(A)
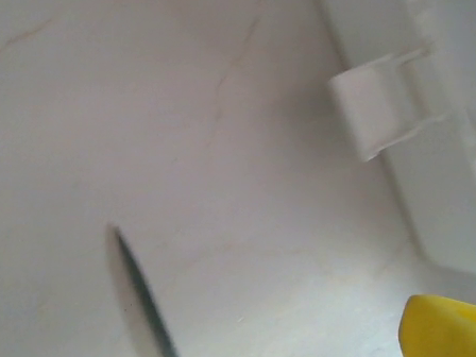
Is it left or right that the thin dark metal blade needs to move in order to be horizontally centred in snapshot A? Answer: right
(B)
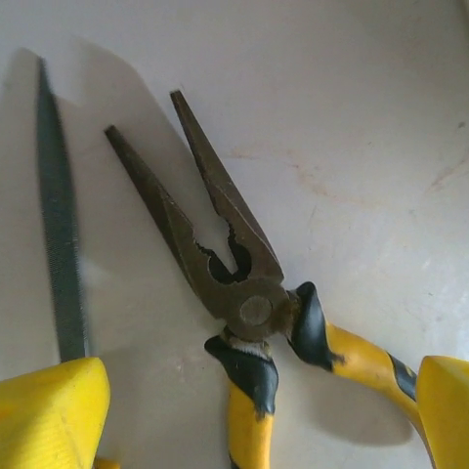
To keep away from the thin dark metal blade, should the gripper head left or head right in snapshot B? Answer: right
